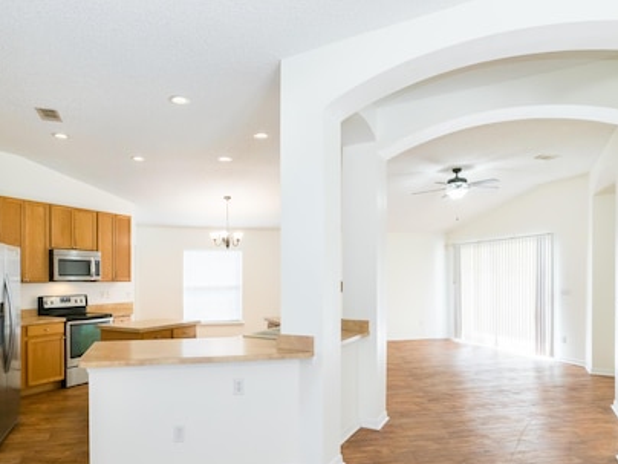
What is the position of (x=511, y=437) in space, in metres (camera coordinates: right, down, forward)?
(1.73, 1.79, 3.84)

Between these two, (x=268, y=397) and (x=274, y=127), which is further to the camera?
(x=274, y=127)

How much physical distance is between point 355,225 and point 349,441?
75.6 inches

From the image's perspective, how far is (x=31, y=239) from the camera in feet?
16.5

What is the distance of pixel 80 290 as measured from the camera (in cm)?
587

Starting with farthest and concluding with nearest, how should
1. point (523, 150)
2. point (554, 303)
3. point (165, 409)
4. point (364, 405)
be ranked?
point (554, 303) > point (523, 150) > point (364, 405) > point (165, 409)

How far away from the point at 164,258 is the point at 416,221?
5.26m

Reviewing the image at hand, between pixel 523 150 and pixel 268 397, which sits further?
pixel 523 150

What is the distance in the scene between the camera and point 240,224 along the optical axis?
29.3 feet

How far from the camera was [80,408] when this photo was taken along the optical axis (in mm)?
4187

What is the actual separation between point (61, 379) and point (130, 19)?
4406mm

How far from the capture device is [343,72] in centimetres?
290

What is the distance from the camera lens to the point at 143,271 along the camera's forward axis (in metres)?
8.11

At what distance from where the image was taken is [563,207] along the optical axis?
7.54 m

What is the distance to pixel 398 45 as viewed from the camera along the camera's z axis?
2753mm

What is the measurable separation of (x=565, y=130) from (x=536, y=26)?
126 inches

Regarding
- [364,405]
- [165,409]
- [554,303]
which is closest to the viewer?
[165,409]

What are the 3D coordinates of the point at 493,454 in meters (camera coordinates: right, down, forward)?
(1.42, 1.75, 3.44)

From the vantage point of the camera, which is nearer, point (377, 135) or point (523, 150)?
point (377, 135)

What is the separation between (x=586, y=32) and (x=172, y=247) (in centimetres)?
743

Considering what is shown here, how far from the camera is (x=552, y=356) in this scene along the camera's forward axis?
760cm

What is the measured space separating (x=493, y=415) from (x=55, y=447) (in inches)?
161

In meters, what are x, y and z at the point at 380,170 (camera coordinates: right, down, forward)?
(0.64, -0.56, 4.24)
